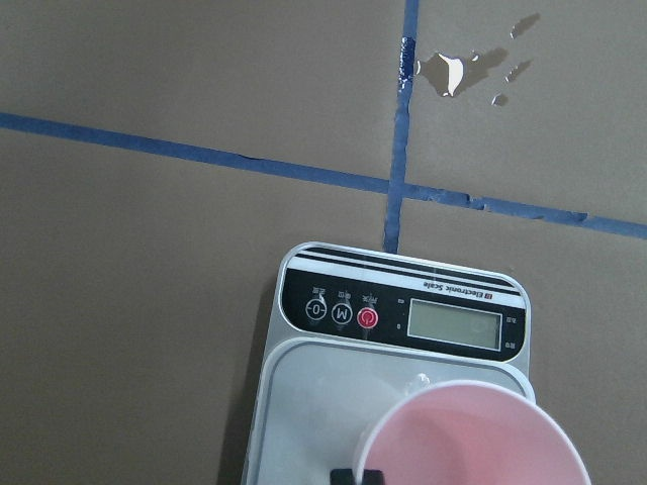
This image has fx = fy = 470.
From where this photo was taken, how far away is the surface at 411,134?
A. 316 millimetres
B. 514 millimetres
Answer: A. 316 millimetres
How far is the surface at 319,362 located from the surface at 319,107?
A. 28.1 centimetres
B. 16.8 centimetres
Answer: B. 16.8 centimetres
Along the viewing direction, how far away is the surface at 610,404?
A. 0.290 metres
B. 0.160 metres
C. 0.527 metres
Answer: A. 0.290 metres
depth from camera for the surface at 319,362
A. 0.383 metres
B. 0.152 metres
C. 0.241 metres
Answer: C. 0.241 metres
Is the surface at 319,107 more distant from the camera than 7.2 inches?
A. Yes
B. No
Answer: A. Yes
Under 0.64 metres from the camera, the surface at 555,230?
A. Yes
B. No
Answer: A. Yes
